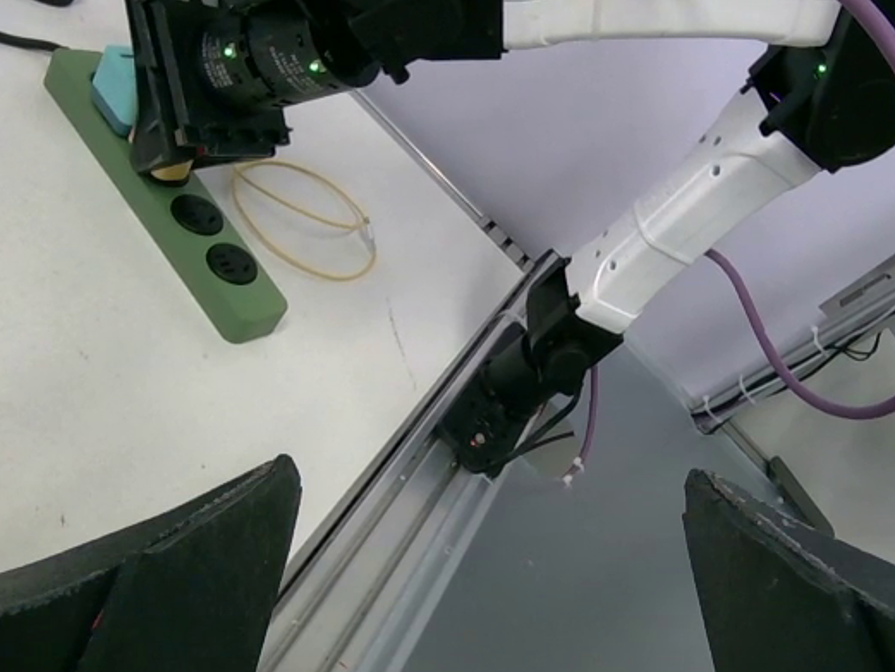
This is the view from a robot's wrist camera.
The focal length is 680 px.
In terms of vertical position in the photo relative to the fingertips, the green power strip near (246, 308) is further up.
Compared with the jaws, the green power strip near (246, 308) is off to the left.
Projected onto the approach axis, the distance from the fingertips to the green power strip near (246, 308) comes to 272mm.
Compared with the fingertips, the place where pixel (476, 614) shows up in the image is lower.
